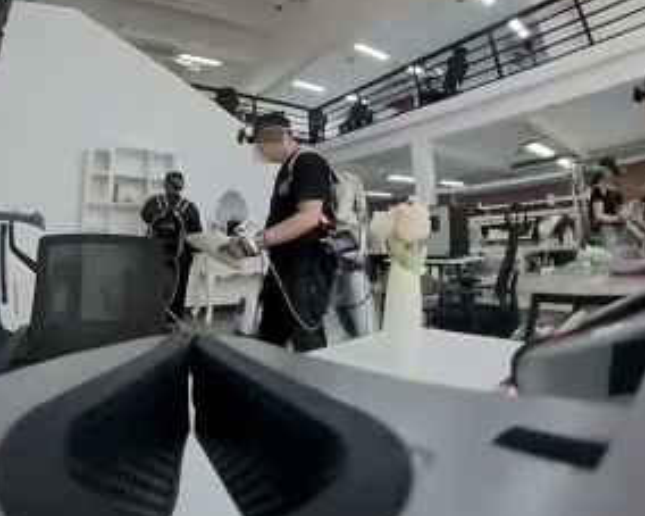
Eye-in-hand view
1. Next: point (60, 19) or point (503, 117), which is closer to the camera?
point (60, 19)
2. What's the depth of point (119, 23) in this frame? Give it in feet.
20.1 feet
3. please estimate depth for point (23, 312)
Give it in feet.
6.1 feet
